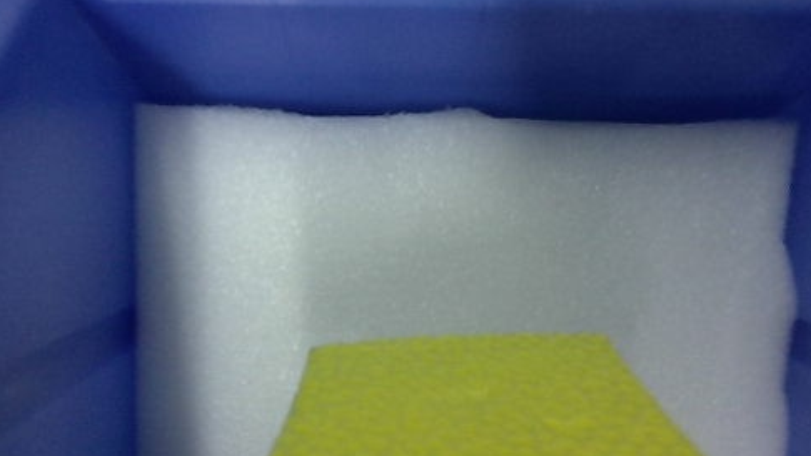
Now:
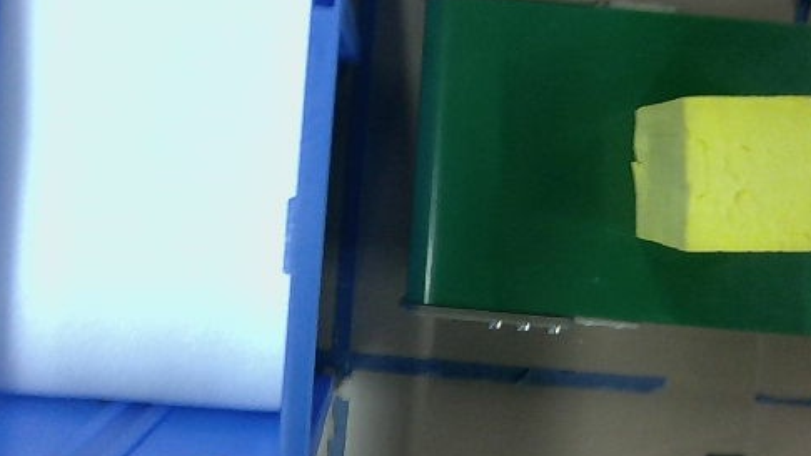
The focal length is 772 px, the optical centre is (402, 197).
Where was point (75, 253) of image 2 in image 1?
out of view
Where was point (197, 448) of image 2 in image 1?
out of view
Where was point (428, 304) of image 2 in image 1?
out of view
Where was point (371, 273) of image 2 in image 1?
out of view
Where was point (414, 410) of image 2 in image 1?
out of view
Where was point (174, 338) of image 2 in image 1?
out of view
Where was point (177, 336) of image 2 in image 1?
out of view
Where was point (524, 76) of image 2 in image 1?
out of view
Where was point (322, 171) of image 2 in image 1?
out of view
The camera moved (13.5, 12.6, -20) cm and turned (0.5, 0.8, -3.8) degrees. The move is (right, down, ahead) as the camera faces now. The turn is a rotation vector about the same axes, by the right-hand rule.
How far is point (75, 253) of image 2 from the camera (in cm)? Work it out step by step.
Same point in image 1: out of view, so can't triangulate
Estimated depth ≈ 40.6 cm
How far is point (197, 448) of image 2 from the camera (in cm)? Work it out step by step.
Same point in image 1: out of view, so can't triangulate
Estimated depth ≈ 36.9 cm
